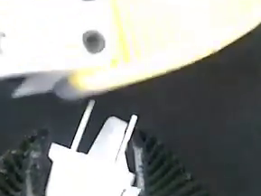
The white two-prong plug at pixel 89,192 and point 176,138 are 119 millimeters apart.
The distance between the lens and point 176,138 is 231 millimeters.
The actual distance between point 230,164 and point 152,151 is close to 132 millimeters.
In this photo, of point 231,93 and point 18,177, the more distant one is point 231,93.
The 3D distance between point 18,177 and point 96,4 comes to 53 millimeters.
The distance from point 187,73 to point 231,93 is 29 millimeters.
